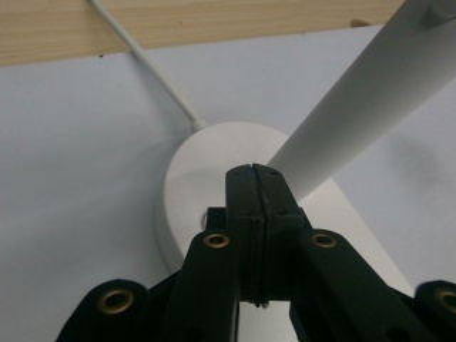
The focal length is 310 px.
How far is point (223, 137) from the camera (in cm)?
16.5
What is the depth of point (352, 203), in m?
0.216
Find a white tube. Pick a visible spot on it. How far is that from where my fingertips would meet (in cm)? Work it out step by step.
Where the fingertips would meet: at (248, 191), depth ≈ 11.4 cm
White tube: at (431, 42), depth ≈ 6.7 cm
Forward = object depth - fingertip depth = 6.7 - 11.4 = -4.7 cm
Right of the fingertips ≈ 3.6 cm
Down from the fingertips ≈ -3.6 cm
Distance = sqrt(forward^2 + right^2 + down^2) = sqrt((-4.7)^2 + 3.6^2 + (-3.6)^2) = 6.9 cm
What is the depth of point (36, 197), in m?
0.150
